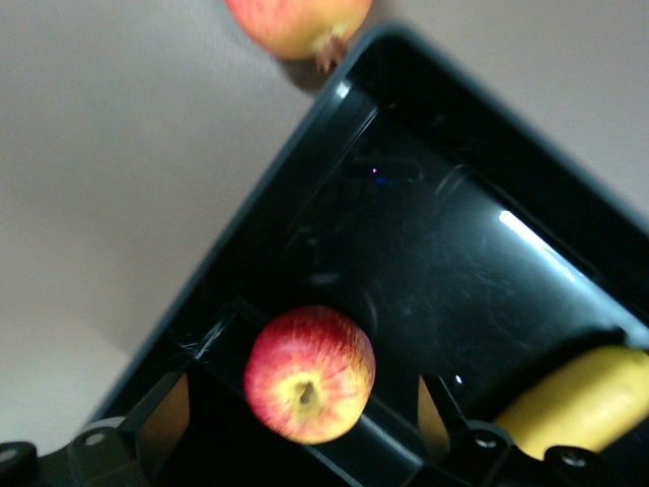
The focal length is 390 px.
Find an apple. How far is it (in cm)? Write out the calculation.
Position in the image: (308, 373)
Endpoints: (279, 435), (341, 312)
Size in pixels = sqrt((341 - 279)**2 + (435 - 312)**2) = 138 px
Real size ~ 7.4 cm
Depth = focal length * real size / size in pixels = 390 * 7.4 / 138 = 20.9 cm
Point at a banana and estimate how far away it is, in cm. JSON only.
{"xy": [583, 400], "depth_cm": 21.5}
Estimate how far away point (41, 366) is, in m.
0.31
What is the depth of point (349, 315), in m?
0.26
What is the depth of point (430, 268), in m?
0.25
